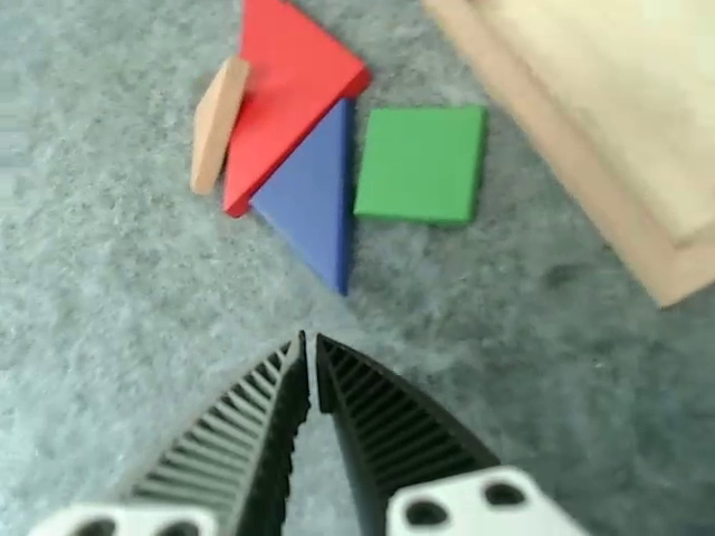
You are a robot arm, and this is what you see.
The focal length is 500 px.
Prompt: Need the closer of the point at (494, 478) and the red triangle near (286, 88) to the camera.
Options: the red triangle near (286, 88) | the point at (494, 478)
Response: the point at (494, 478)

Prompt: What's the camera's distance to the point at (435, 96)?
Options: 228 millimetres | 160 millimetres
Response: 160 millimetres

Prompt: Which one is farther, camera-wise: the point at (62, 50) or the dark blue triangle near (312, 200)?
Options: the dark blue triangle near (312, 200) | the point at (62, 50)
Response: the point at (62, 50)

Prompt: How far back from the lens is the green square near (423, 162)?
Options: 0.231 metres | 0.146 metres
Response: 0.146 metres

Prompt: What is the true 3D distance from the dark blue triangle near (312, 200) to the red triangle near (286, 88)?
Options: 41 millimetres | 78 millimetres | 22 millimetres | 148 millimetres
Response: 41 millimetres

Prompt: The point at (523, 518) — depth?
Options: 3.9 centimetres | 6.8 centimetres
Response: 6.8 centimetres

